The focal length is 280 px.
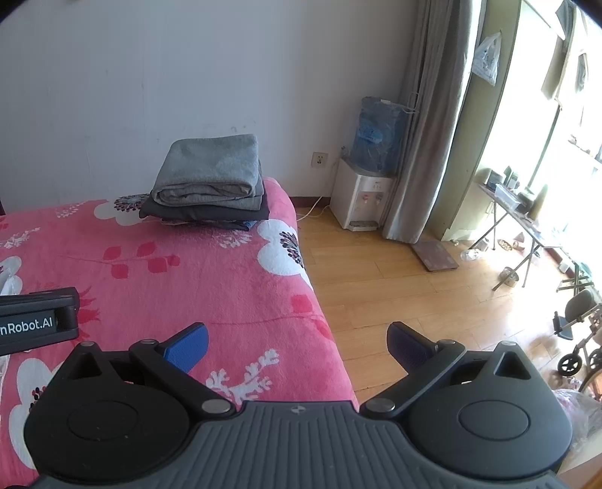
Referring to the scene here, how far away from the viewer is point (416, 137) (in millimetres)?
1168

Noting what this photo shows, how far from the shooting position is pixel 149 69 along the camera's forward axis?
94.2 centimetres

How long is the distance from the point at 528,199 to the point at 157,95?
74.63 inches

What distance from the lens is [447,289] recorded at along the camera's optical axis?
1.257m

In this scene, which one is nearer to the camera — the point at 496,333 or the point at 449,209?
the point at 496,333

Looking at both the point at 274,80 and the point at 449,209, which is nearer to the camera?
the point at 274,80

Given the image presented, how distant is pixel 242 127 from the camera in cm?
126.2

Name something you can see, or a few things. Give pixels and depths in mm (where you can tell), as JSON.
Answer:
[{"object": "long grey curtain", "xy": [425, 132], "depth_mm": 1141}, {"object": "wooden floor", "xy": [395, 286], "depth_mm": 1225}, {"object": "bright sunny window", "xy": [564, 169]}, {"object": "white water machine", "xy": [361, 199]}]

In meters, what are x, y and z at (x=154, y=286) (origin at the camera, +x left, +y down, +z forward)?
(0.234, 0.052, 0.415)

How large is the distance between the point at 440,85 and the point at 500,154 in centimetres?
57.3

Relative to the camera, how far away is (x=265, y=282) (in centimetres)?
46.1

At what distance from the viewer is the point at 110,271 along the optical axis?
41.6 cm

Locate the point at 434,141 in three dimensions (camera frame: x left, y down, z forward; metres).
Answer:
(-0.639, -0.529, 1.142)

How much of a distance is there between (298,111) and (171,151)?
35.69 inches

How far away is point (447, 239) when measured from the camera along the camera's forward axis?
5.113 ft

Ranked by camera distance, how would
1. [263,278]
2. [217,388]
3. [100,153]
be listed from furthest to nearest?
[100,153], [263,278], [217,388]

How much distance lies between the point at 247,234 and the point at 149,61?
107.1 centimetres

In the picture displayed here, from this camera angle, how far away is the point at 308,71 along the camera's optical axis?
45.03 inches
